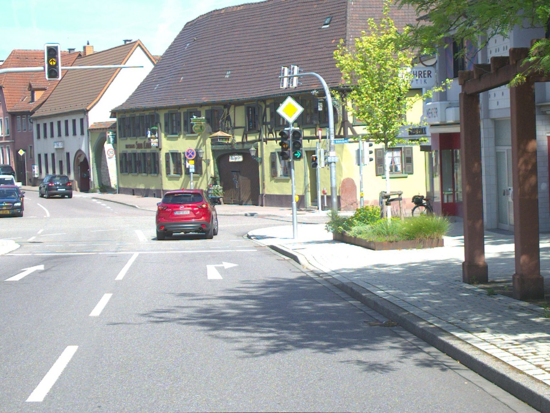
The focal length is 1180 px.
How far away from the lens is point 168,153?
76.3 m

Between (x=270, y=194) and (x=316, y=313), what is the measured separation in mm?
52352

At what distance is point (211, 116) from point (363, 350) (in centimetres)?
6037

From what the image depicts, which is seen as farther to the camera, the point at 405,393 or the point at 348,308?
the point at 348,308

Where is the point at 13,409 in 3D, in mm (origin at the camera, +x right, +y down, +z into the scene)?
(-1842, 1417, 8279)

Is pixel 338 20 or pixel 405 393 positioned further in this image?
pixel 338 20

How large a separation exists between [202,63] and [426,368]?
220ft

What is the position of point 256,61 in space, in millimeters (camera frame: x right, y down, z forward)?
(-1092, -8580, 70062)

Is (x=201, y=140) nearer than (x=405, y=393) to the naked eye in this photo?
No

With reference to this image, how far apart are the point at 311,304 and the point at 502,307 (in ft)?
10.4

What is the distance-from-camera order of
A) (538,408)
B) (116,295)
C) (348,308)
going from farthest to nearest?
(116,295)
(348,308)
(538,408)

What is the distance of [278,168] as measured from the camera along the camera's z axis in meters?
66.4

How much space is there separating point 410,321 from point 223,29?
64.6 m

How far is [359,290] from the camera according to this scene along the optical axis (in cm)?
1763

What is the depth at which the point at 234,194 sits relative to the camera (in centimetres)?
7071

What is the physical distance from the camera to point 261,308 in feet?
51.0

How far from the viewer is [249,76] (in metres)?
69.8

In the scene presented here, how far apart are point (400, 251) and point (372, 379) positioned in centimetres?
1508

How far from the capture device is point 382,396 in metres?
8.80

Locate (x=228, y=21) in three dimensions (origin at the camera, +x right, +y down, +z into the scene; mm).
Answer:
(-2974, -11796, 75506)

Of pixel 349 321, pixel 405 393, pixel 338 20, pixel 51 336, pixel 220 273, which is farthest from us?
pixel 338 20

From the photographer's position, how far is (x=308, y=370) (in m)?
10.1

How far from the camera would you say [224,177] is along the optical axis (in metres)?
71.7
